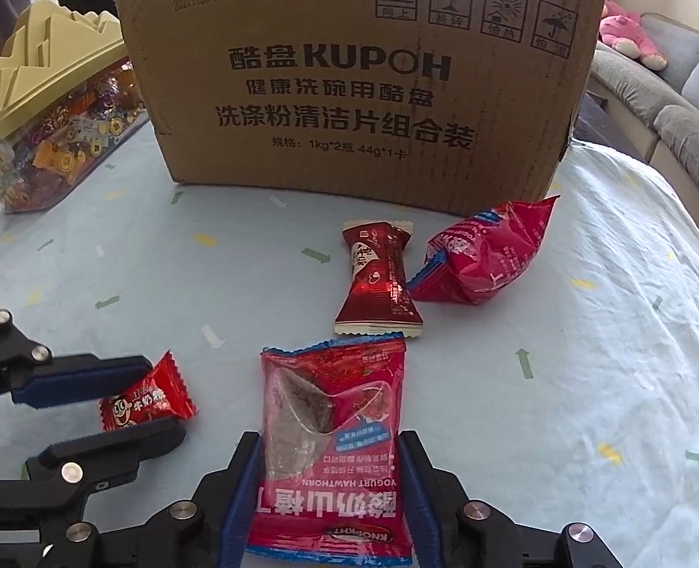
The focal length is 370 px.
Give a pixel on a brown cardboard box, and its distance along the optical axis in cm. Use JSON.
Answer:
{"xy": [354, 81], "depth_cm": 15.2}

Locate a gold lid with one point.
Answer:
(38, 59)

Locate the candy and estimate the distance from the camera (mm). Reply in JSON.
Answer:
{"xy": [146, 399], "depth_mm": 114}

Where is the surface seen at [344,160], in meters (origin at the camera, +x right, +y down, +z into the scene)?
(-0.002, -0.067, 0.191)

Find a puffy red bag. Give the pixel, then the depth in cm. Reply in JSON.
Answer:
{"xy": [485, 254], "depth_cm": 13.6}

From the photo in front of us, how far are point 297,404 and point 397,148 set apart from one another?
0.431 ft

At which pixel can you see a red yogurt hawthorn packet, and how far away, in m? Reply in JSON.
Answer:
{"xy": [333, 385], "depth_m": 0.119}

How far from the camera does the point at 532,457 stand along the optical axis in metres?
0.115

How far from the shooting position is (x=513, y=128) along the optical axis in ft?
0.488

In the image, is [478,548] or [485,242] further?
[485,242]

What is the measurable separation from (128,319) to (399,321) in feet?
0.420

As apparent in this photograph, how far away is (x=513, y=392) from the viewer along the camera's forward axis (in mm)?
133

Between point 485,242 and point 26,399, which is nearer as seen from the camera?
point 26,399

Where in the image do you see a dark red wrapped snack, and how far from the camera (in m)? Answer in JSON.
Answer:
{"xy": [378, 278], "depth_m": 0.146}

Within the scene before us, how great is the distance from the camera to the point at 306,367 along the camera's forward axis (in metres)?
0.124

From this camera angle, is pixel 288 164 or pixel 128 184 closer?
pixel 288 164

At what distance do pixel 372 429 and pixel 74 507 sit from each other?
0.095 meters

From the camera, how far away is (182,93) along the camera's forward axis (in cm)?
16.9

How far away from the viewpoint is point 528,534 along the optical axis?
0.064 meters

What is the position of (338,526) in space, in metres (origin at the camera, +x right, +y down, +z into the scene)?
(-0.003, 0.069, 0.088)

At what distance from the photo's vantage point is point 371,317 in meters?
0.144

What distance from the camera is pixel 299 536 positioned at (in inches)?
3.45

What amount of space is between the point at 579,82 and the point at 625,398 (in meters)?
0.142
